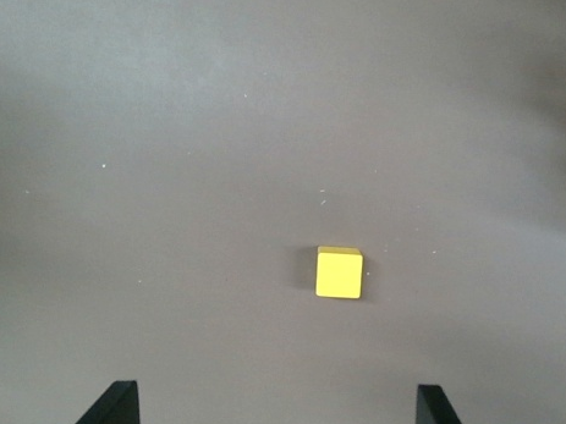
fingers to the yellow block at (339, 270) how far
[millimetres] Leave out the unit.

369

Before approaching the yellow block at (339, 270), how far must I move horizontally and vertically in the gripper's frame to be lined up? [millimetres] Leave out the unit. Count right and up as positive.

(43, -35)

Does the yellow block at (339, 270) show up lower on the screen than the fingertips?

no

